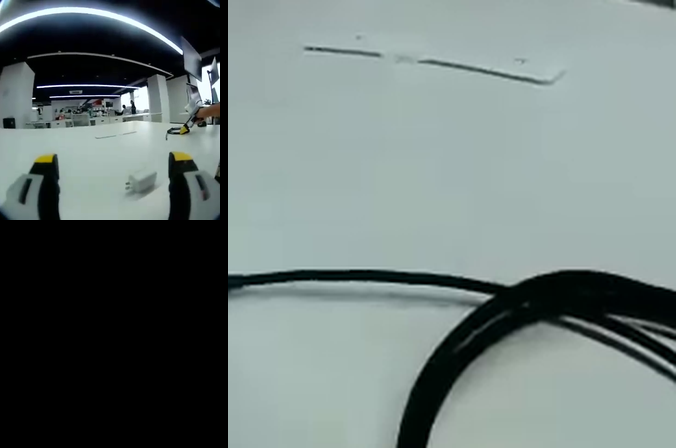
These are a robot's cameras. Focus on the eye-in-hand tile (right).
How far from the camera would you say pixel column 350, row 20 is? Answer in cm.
62.7 centimeters
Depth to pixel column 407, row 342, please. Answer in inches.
6.4 inches
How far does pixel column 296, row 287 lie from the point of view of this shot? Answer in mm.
186 millimeters
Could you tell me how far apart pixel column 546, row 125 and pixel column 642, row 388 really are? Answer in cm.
20.4 centimeters
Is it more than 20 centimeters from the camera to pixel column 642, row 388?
no
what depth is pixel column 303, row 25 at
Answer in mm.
652 millimeters
